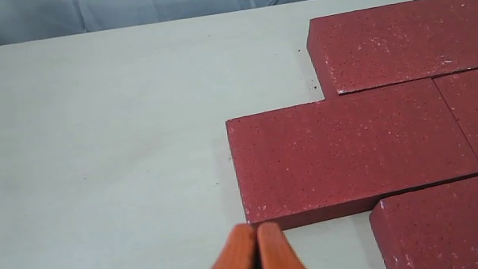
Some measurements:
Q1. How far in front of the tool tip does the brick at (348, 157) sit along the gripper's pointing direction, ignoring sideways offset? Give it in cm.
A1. 26.7 centimetres

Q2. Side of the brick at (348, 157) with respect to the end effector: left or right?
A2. right

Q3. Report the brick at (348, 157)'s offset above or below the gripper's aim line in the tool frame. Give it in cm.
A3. down by 7.3 centimetres

